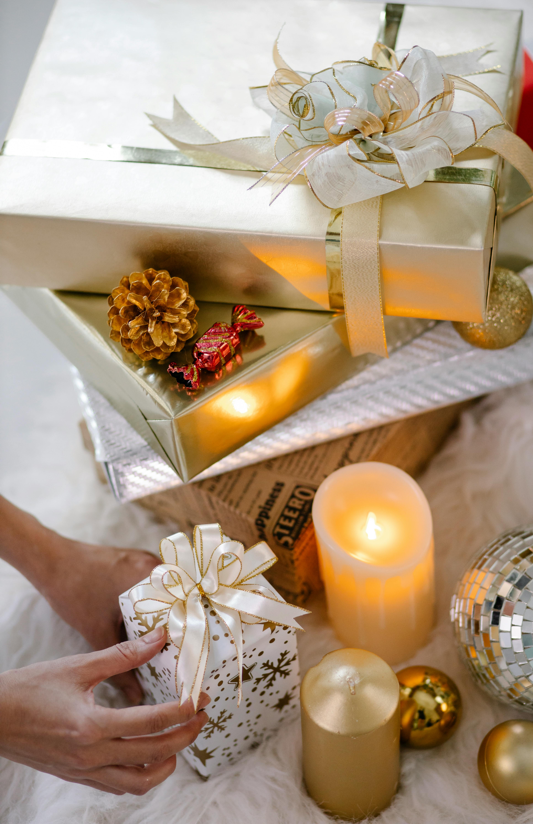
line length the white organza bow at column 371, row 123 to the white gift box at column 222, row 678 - 0.305 m
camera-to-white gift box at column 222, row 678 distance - 0.584 m
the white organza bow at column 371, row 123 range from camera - 0.605 m
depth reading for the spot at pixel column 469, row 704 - 0.652 m
